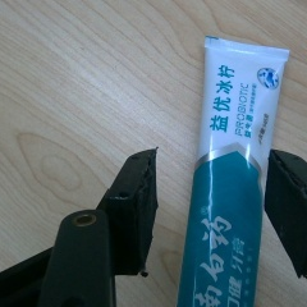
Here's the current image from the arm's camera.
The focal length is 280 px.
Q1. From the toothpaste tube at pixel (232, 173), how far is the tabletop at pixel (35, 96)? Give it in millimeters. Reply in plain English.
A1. In the real scene, the toothpaste tube at pixel (232, 173) and the tabletop at pixel (35, 96) are separated by 117 mm, point to point.

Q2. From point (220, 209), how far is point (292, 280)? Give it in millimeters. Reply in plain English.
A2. In the real scene, point (220, 209) and point (292, 280) are separated by 53 mm, point to point.

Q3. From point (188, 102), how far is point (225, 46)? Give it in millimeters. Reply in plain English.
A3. In the real scene, point (188, 102) and point (225, 46) are separated by 37 mm, point to point.

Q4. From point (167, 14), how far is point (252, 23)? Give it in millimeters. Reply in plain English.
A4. In the real scene, point (167, 14) and point (252, 23) are separated by 51 mm, point to point.

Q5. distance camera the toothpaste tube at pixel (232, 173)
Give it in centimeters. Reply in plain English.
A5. The camera is separated from the toothpaste tube at pixel (232, 173) by 11.9 cm.

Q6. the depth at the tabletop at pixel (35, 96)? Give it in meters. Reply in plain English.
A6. The tabletop at pixel (35, 96) appears at a camera distance of 0.164 m.

